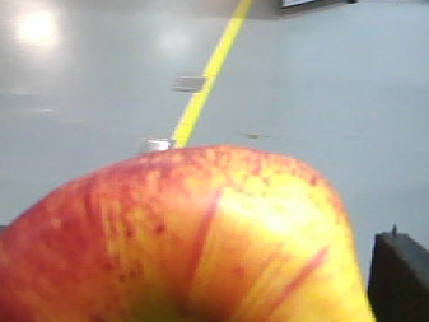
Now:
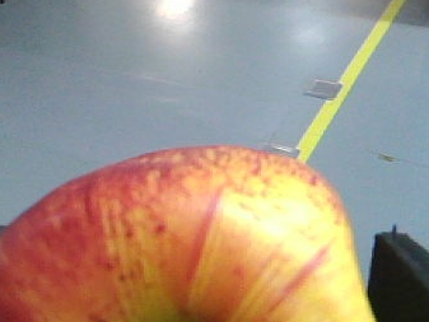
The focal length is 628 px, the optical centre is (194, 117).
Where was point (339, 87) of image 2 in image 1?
[204, 80]
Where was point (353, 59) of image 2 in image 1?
[213, 54]
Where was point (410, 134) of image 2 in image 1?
[270, 113]
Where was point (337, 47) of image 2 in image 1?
[198, 45]
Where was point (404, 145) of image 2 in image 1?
[266, 123]
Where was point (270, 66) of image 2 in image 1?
[138, 68]
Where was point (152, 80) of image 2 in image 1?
[23, 94]
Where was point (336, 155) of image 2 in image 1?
[208, 140]
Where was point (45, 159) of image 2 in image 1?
out of view
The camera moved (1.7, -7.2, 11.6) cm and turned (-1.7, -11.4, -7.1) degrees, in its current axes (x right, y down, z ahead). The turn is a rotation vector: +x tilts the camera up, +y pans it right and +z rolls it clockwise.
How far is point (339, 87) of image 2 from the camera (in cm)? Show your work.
Match in image 1: (204, 80)
Lens distortion: small
Without the rotation = (204, 80) rotated by (1.7, 11.4, 7.1) degrees = (337, 70)
Parallax in y = 70 − 87 = -17 px
Pixels from centre = 70 − 117 = -47 px
Depth = (focal length × move down − pixels from centre × move ahead) / parallax = (628 × (-7.2) − (-47) × 11.6) / (-17) = (-4521.6 − (-545.2)) / (-17) = -3976.4 / (-17) = 233.9 cm
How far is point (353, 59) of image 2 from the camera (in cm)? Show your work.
Match in image 1: (213, 54)
Lens distortion: small
Without the rotation = (213, 54) rotated by (1.7, 11.4, 7.1) degrees = (350, 44)
Parallax in y = 44 − 59 = -15 px
Pixels from centre = 44 − 117 = -73 px
Depth = (focal length × move down − pixels from centre × move ahead) / parallax = (628 × (-7.2) − (-73) × 11.6) / (-15) = (-4521.6 − (-846.8)) / (-15) = -3674.8 / (-15) = 245.0 cm
